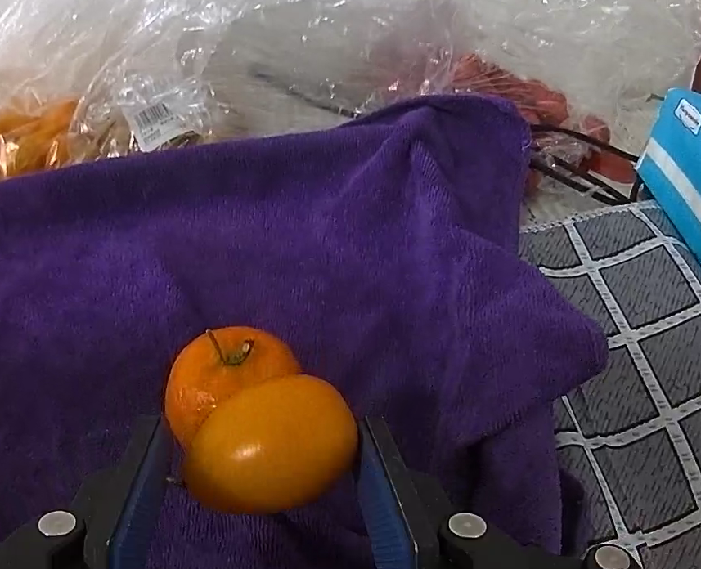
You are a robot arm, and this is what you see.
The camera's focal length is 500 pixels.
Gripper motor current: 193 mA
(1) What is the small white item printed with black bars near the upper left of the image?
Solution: A barcode label
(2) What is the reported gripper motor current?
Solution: 193 mA
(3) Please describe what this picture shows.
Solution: Two orange fruits, one with a stem and one smooth and oval, are positioned between the jaws of a gripper over a purple cloth, with clear plastic bags in the background and a grey checked fabric to the right.
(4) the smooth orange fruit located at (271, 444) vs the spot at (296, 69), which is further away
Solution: the spot at (296, 69)
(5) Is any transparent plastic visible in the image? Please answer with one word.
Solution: Yes
